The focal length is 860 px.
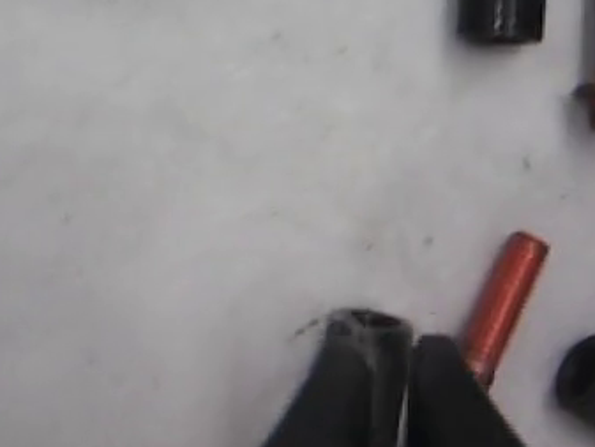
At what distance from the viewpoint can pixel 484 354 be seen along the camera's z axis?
187 mm

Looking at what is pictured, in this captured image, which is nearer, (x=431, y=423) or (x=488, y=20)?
(x=431, y=423)

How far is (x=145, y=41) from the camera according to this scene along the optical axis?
17.3 centimetres

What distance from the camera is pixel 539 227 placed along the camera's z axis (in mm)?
195

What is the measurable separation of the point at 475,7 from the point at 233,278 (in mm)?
75

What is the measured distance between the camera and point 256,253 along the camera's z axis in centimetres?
18.6

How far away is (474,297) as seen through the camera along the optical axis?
0.642 feet

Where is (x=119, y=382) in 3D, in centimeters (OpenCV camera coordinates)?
(-3.6, 3.2, 18.7)

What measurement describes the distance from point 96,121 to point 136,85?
1.0 centimetres

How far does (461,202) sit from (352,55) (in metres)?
0.041

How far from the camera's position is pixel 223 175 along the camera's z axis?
181 mm

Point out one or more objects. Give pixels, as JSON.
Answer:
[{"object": "black sleeve", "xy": [371, 331]}]

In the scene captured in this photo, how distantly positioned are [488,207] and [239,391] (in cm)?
6.7

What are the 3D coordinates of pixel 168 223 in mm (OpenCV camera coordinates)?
(-26, 0, 181)

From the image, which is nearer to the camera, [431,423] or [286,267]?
[431,423]

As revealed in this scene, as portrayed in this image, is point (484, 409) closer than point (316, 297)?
Yes

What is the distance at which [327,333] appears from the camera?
0.593ft

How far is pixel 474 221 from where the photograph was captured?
192 millimetres
